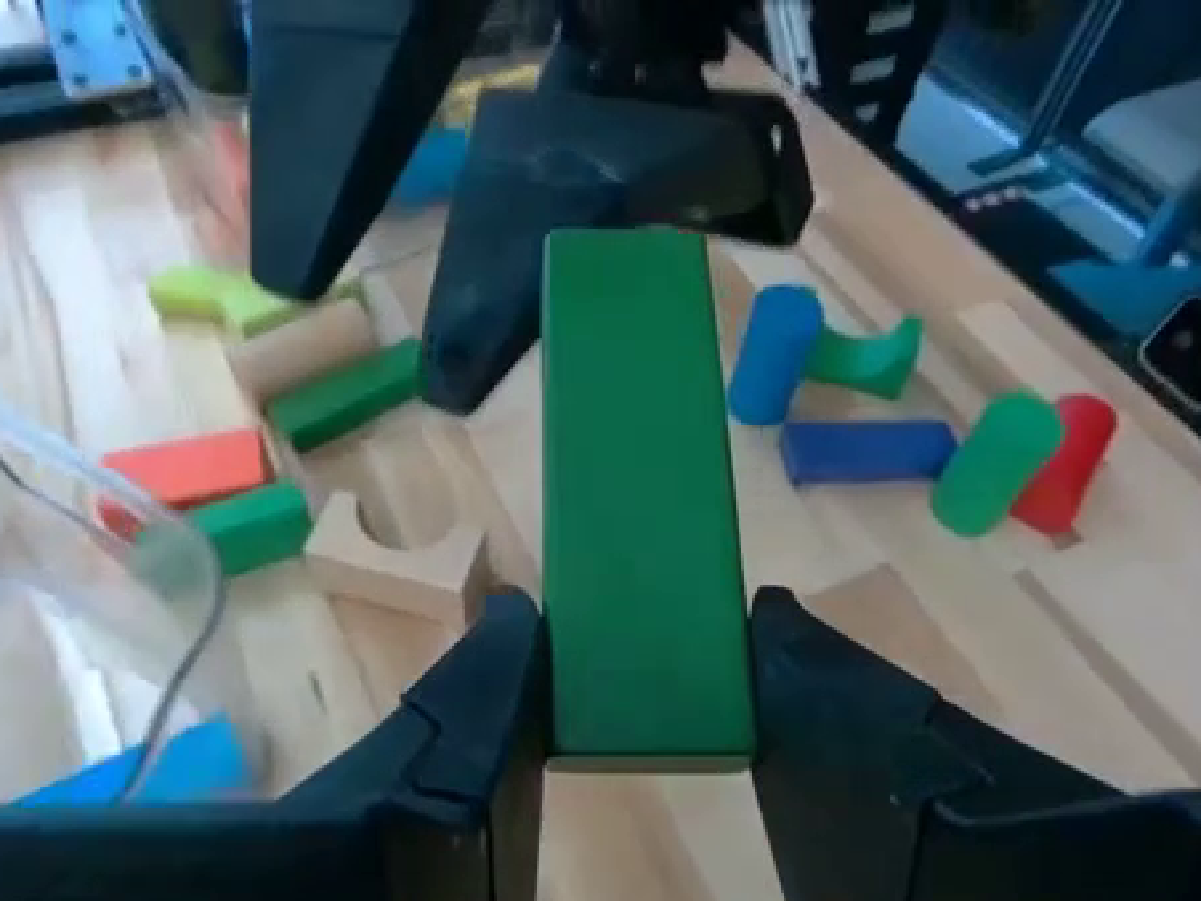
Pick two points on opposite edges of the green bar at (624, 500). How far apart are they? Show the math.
Real size ≈ 2.3 cm
Edge pixels: (545, 505), (731, 495)
Size in the image = √((731 − 545)² + (505 − 495)²) = 186 px
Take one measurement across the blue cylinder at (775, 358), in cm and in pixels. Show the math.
Real size ≈ 6.4 cm
Edge pixels: (757, 424), (795, 288)
Size in the image = √((795 − 757)² + (424 − 288)²) = 141 px
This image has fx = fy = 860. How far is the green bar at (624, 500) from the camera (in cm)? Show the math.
Depth = focal length × real size / size in the image = 860 × 2.3 / 186 = 10.6 cm
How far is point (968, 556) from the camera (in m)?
0.36
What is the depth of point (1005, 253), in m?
0.48
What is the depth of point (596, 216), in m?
0.16
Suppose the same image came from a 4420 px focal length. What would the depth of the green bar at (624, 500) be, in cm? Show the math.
Depth = focal length × real size / size in the image = 4420 × 2.3 / 186 = 54.7 cm
